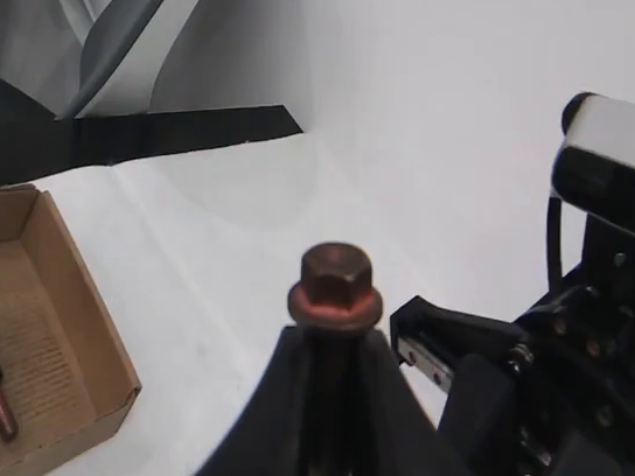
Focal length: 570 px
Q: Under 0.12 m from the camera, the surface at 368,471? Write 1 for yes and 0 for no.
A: 1
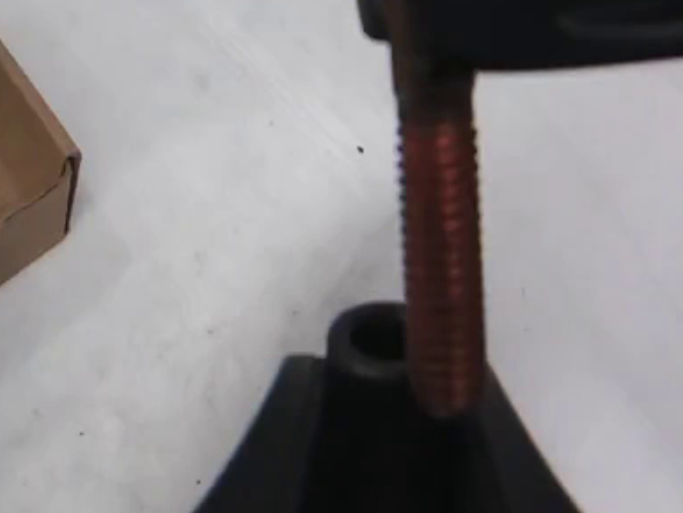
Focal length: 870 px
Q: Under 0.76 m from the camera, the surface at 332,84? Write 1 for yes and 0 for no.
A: 1
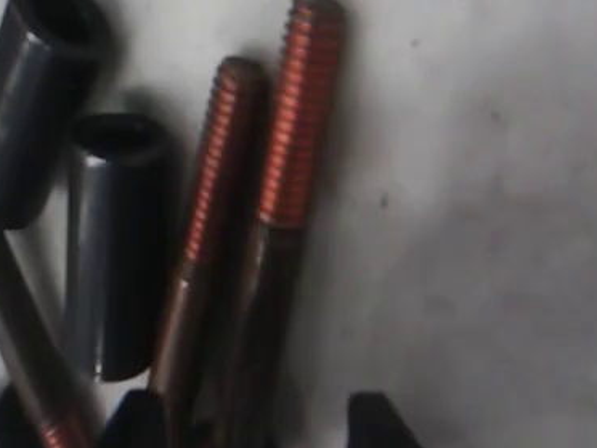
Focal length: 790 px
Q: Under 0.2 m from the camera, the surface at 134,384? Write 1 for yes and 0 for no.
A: 1
